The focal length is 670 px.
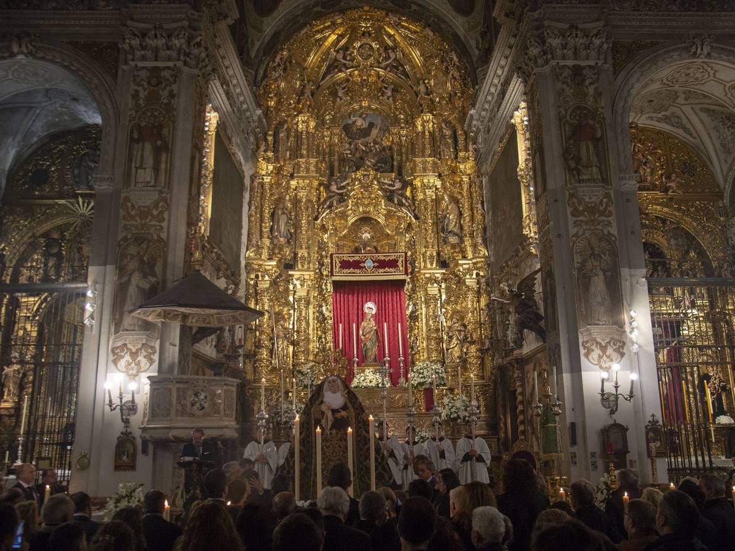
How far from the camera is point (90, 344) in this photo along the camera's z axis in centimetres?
1296

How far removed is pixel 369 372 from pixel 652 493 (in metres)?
14.6

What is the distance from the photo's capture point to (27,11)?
1478cm

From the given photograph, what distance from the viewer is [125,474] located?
1206 cm

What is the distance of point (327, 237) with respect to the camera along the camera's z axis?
21.8 m

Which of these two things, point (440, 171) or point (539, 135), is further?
point (440, 171)

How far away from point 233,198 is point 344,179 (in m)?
4.31

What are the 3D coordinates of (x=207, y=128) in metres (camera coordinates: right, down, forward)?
(-3.94, -3.64, 16.65)

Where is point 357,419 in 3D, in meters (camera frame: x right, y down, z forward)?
(-0.13, 1.88, 8.75)

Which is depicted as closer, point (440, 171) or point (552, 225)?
point (552, 225)

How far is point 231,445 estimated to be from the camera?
1747 cm

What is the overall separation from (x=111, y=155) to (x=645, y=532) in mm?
12688

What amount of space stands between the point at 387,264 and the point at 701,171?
9.87m

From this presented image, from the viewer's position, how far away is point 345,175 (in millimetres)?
22261

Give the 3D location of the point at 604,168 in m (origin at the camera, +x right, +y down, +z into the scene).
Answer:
(4.88, -2.21, 13.73)

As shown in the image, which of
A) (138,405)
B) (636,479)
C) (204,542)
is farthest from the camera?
(138,405)

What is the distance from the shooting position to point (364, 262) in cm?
2141

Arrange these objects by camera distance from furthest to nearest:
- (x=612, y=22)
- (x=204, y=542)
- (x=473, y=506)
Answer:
(x=612, y=22)
(x=473, y=506)
(x=204, y=542)

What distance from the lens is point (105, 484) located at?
12030mm

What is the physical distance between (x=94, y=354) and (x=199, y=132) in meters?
5.18

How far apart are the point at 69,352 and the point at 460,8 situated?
15861 mm

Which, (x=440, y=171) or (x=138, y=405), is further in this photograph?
(x=440, y=171)

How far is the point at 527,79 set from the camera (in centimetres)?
1504
